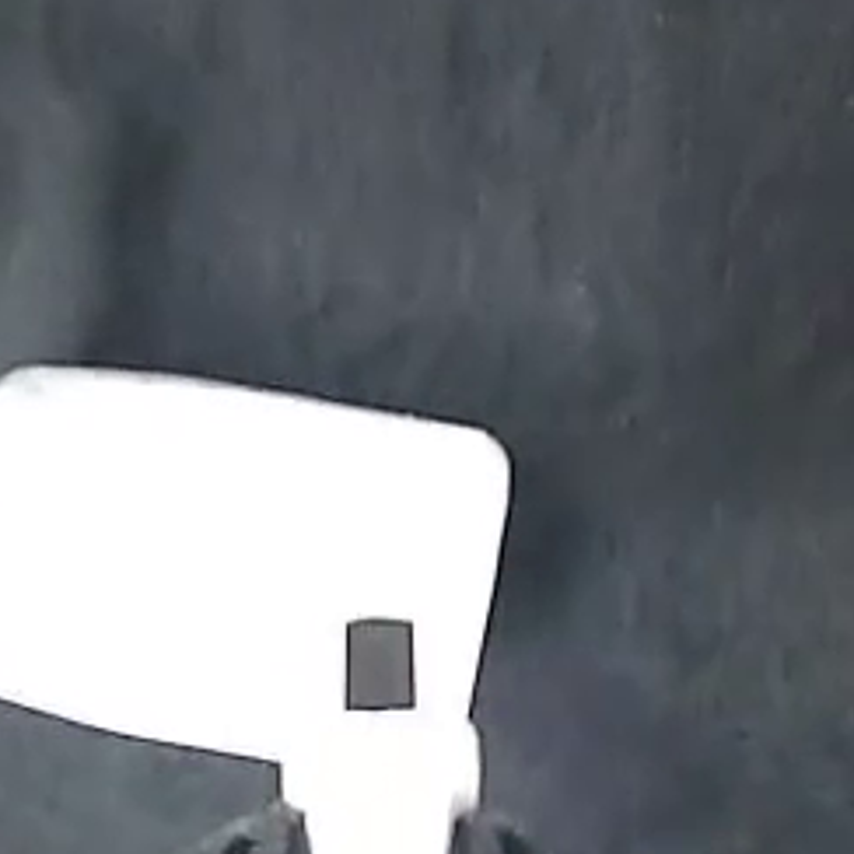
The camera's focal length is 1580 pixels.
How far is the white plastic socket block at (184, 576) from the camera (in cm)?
15.8
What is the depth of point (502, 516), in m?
0.147
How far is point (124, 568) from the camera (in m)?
0.145
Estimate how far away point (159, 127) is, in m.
0.137
